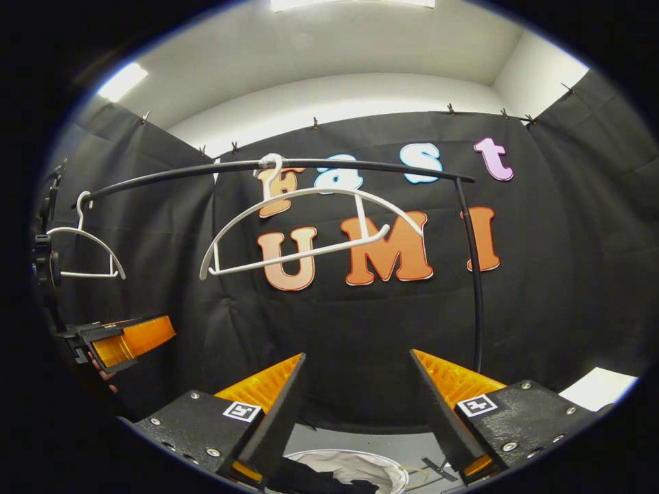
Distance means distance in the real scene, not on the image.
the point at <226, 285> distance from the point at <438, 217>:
1.065 m
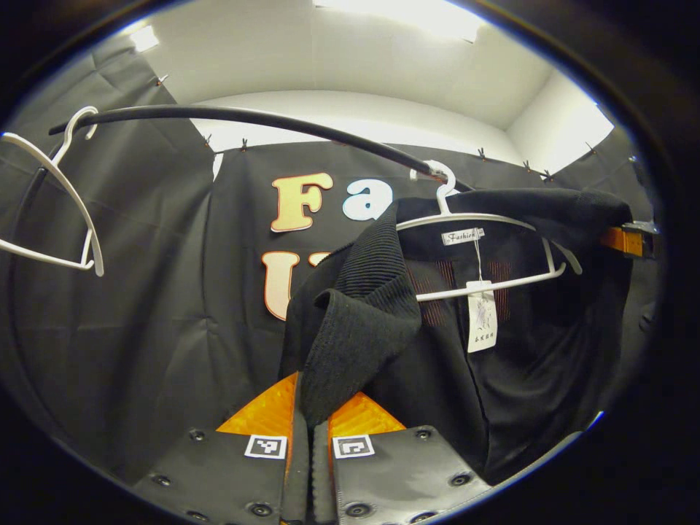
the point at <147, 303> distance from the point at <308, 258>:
0.666 m
